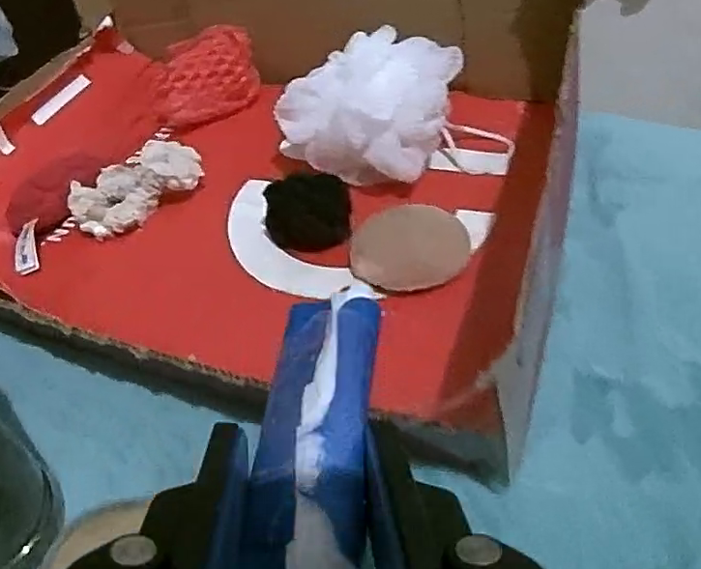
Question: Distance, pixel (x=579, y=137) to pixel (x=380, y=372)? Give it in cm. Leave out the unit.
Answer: 20.0

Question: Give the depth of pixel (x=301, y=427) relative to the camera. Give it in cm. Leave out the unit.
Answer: 11.5

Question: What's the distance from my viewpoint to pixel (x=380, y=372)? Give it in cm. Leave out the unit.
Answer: 22.0

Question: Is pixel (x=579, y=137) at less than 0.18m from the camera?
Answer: no

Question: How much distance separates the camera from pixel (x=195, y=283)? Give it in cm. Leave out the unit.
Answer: 27.1

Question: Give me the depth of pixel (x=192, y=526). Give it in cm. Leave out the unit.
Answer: 8.1

